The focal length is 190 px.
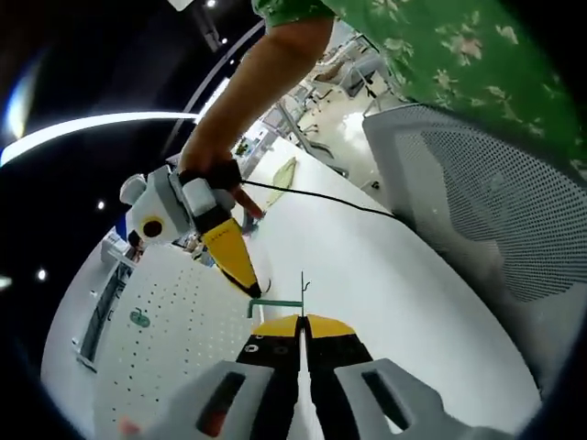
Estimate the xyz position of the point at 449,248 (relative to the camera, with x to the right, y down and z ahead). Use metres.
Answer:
(0.245, 0.040, 0.242)

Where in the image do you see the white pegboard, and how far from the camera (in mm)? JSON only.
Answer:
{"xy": [174, 330], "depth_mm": 293}

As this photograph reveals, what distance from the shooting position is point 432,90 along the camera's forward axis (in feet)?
0.338

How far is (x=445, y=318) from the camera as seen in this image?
17.3 cm

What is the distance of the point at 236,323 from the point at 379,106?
2453 mm

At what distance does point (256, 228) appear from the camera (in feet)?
2.972

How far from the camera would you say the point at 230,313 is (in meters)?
0.441

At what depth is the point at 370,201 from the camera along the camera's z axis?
0.396 meters

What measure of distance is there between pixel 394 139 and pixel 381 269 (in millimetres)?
207

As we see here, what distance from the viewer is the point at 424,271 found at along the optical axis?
233mm

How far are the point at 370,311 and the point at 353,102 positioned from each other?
346.5 cm

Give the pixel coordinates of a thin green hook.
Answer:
(278, 303)

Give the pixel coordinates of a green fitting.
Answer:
(139, 318)

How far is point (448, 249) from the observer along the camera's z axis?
0.804 ft

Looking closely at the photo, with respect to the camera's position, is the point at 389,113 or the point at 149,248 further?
the point at 149,248

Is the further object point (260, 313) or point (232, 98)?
point (260, 313)

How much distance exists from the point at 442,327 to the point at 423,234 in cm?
17.4

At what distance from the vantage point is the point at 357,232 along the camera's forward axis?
38.6cm

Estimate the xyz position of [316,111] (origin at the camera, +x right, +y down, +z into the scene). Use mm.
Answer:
(451, -2775, 4173)

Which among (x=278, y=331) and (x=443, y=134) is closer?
(x=278, y=331)
